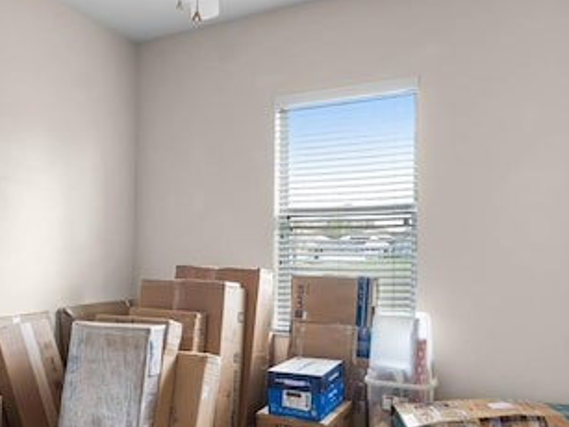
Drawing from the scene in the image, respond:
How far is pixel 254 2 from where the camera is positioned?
361 cm

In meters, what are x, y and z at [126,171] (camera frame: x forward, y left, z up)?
(4.01, 1.22, 0.32)

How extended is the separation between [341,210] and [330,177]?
233 mm

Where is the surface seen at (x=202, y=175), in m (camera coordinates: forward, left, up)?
(3.86, 0.61, 0.27)

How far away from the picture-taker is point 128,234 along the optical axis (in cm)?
400

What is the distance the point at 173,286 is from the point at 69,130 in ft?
4.27

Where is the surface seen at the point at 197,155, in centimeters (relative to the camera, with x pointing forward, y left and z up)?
(390, 65, 42)

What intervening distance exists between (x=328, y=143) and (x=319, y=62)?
52cm

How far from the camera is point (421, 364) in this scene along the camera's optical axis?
3.02 m

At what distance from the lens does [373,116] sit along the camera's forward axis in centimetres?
352

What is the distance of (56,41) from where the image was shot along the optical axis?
3389 mm

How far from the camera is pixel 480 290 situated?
316cm

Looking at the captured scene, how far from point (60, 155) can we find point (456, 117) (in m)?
2.44

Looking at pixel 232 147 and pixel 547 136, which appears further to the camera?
pixel 232 147

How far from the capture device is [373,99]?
3527 mm

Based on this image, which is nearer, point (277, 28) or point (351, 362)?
point (351, 362)

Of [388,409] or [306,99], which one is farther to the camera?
[306,99]

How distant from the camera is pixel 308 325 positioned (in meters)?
3.28

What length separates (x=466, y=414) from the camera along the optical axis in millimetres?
2695

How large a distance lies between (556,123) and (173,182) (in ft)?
7.89

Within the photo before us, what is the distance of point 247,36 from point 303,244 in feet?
4.88
